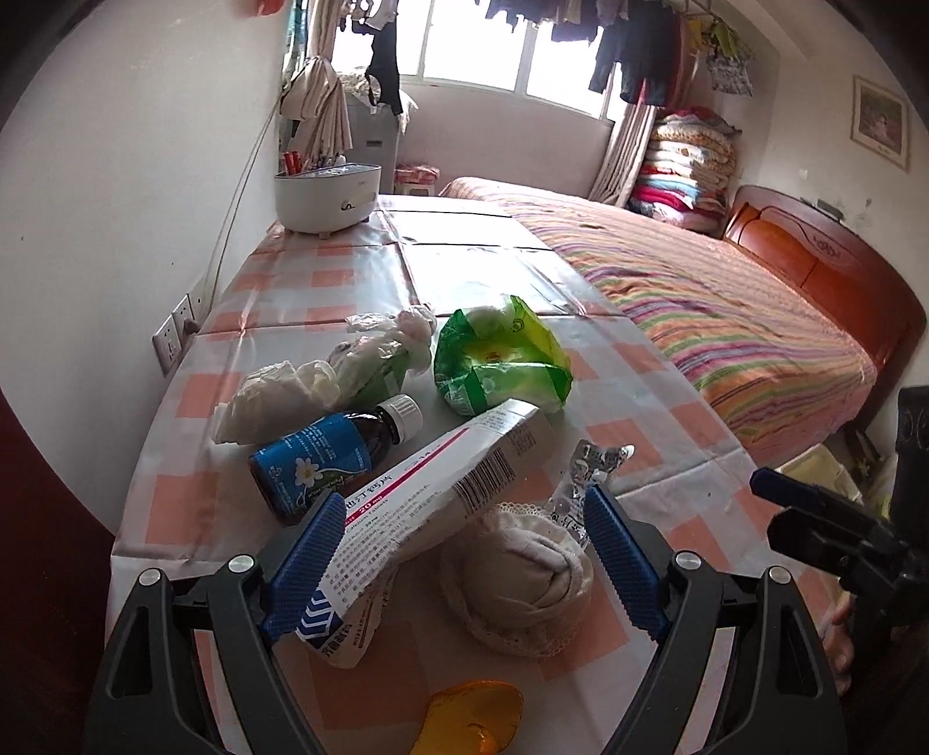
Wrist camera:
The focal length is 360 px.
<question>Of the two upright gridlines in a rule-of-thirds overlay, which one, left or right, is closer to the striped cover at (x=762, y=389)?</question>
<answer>Right</answer>
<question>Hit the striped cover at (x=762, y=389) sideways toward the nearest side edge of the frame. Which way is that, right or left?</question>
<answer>Right</answer>
